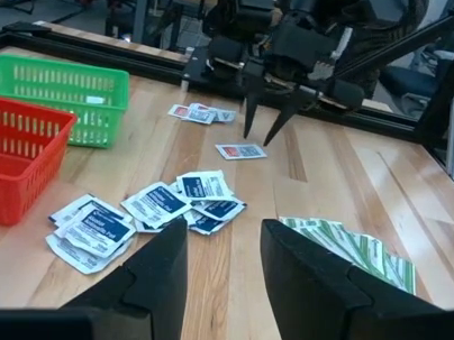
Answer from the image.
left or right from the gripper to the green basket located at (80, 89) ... Left
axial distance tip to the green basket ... 14.7 inches
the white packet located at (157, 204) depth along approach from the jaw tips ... 8.2 inches
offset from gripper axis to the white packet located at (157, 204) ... 1.7 inches to the left, then 3.3 inches down
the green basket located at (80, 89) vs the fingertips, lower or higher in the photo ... Higher
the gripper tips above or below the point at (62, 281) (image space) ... Above
